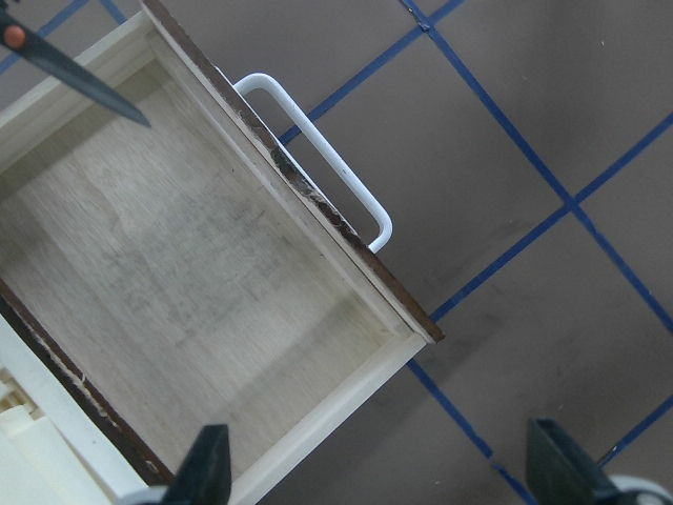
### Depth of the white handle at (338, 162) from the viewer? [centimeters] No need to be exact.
38 cm

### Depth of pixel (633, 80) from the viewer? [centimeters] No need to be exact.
51 cm

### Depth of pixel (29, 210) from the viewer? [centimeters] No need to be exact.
38 cm

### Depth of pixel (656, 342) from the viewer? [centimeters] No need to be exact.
52 cm

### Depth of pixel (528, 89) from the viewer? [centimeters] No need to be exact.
51 cm

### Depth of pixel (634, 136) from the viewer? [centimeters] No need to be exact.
51 cm

